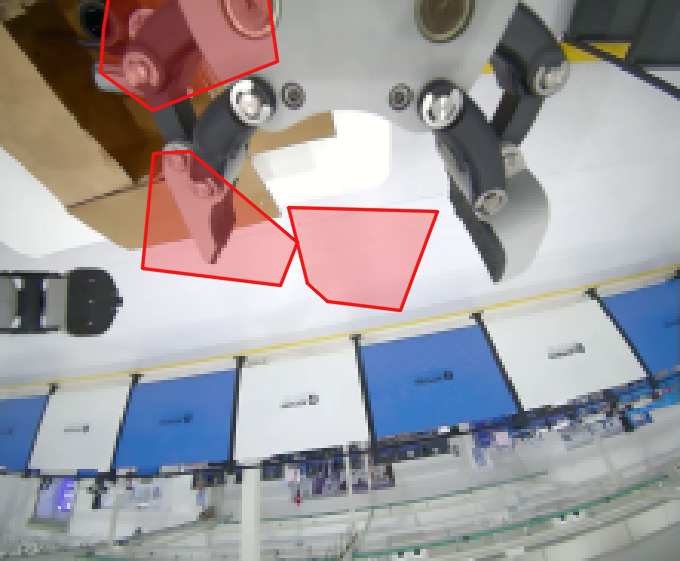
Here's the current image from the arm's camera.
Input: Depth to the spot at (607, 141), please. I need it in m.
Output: 1.29
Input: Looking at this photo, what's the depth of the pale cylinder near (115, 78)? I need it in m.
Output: 0.33
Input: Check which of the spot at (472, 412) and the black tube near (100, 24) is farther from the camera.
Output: spot at (472, 412)
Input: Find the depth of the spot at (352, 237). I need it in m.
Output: 1.67
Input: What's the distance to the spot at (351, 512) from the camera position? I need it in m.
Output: 4.07
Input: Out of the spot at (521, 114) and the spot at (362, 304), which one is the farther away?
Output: spot at (362, 304)
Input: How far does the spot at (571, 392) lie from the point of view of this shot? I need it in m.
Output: 2.38
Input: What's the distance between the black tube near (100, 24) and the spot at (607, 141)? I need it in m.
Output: 2.06
